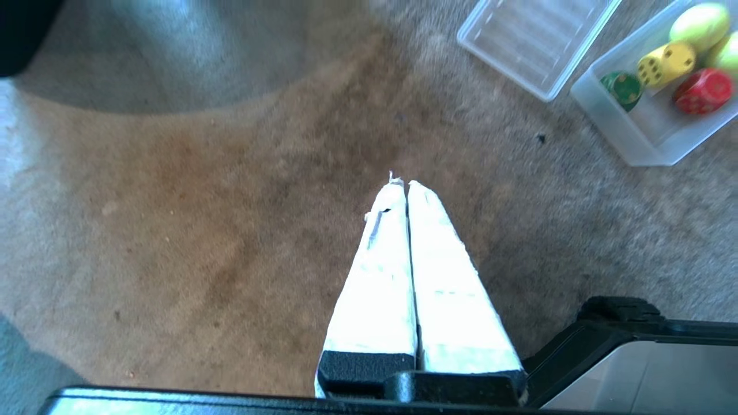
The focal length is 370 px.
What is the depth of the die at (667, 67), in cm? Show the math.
Actual span ~ 5.1 cm
Endpoints: (658, 48), (673, 79)
Span in the image = sqrt((673 - 658)**2 + (79 - 48)**2) = 34 px
Depth = focal length * actual span / span in the image = 370 * 5.1 / 34 = 55.5 cm
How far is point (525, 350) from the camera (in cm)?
58.8
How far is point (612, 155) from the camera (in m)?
0.596
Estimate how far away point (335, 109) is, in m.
0.607
